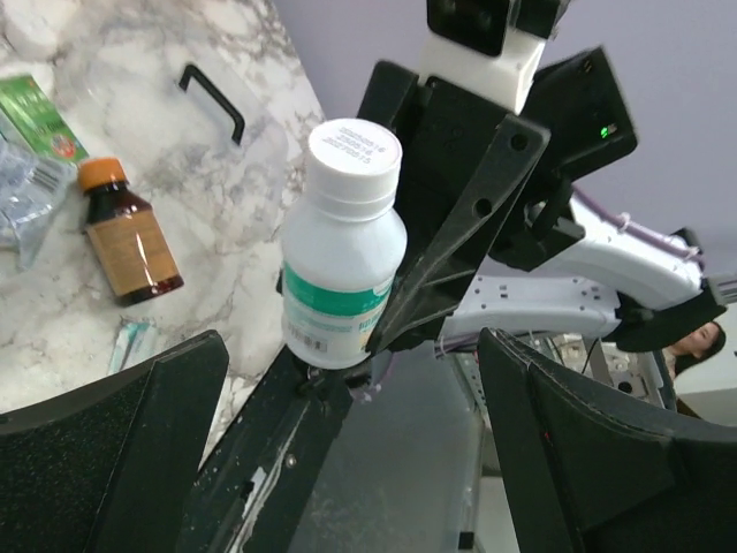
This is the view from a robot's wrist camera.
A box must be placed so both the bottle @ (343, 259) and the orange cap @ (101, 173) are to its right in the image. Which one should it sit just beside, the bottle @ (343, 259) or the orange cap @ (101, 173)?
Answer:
The orange cap
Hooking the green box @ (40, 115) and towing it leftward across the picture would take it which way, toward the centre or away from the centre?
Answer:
Away from the centre
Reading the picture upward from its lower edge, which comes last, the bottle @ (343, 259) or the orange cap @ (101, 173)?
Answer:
The orange cap
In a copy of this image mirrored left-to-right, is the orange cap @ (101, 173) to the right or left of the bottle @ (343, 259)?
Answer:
Right
